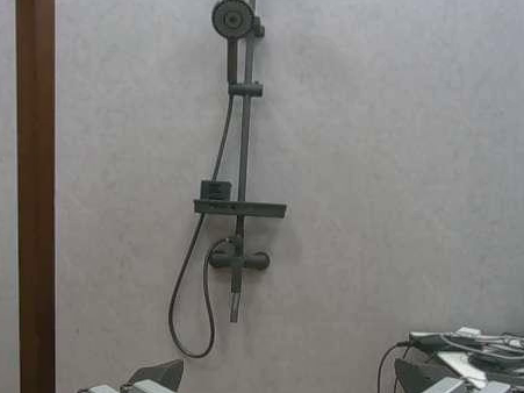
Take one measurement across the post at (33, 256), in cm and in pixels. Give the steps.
True size ~ 4.9 cm
Edges: (19, 257), (53, 256)
Size in pixels = sqrt((53 - 19)**2 + (257 - 256)**2) = 34 px
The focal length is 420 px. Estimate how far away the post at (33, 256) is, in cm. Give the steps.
Distance = focal length * true size / size in pixels = 420 * 4.9 / 34 = 60.5 cm
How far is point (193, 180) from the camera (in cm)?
127.0
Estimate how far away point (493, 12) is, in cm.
121.6
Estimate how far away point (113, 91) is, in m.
1.24
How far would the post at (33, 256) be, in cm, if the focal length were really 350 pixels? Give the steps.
Distance = focal length * true size / size in pixels = 350 * 4.9 / 34 = 50.4 cm
